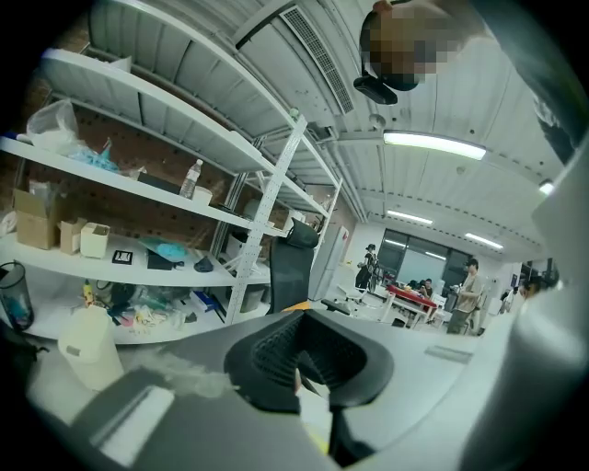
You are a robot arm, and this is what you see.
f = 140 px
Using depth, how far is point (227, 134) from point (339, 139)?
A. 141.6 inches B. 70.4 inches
B

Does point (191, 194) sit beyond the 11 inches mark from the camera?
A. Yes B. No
A

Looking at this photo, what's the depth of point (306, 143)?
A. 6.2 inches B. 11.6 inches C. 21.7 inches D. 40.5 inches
D

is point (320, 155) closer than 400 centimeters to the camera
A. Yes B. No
A

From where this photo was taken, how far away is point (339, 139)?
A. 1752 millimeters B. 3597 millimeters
A

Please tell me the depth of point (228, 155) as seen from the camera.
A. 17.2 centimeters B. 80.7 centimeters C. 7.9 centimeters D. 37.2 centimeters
B

